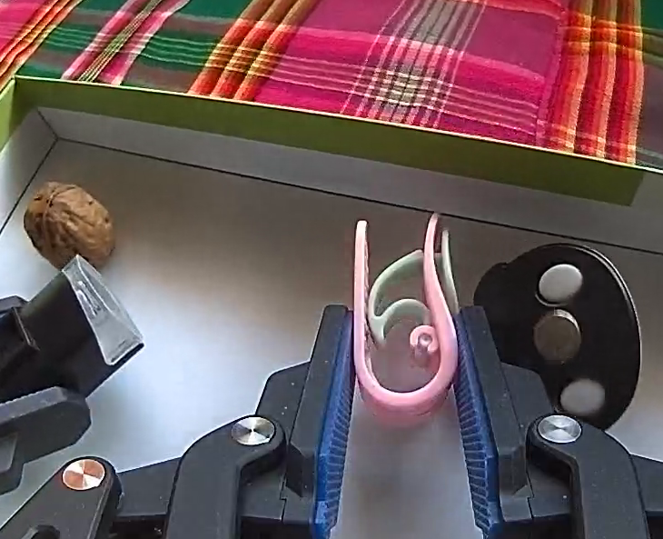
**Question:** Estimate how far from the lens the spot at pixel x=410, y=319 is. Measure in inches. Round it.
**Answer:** 5in.

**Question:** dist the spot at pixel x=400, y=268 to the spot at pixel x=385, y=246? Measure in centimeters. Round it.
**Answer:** 3cm.

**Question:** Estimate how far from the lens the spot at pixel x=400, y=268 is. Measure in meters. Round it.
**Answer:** 0.13m.

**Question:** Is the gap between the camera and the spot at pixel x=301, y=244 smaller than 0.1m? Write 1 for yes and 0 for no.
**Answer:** 0

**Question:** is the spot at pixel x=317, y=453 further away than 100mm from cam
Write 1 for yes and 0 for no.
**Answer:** 0

